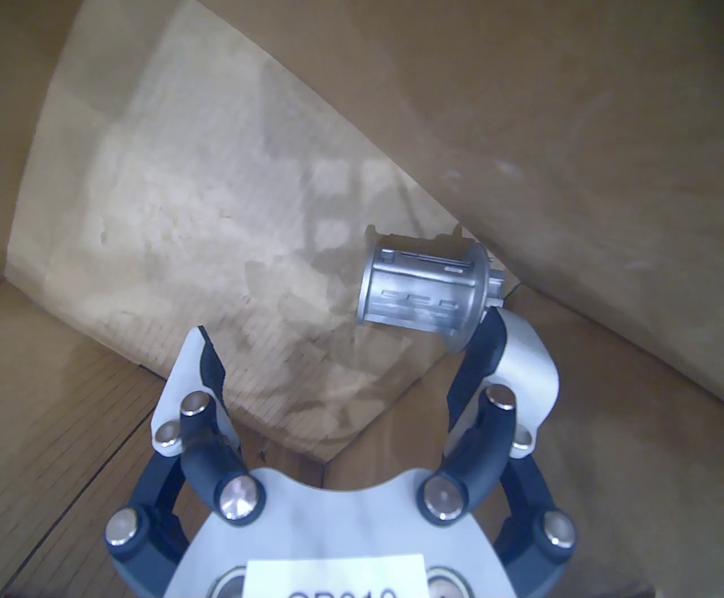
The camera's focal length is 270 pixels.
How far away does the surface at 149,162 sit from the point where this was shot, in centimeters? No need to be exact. The depth is 15 centimeters.
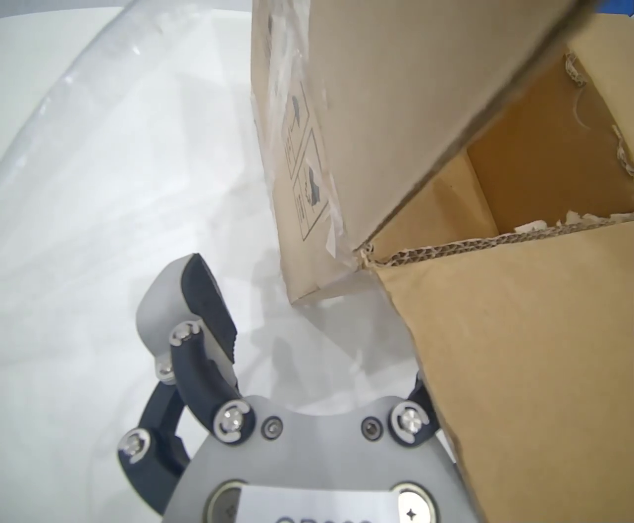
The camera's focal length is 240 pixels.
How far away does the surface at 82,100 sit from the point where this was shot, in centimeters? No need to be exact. The depth is 21 centimeters.
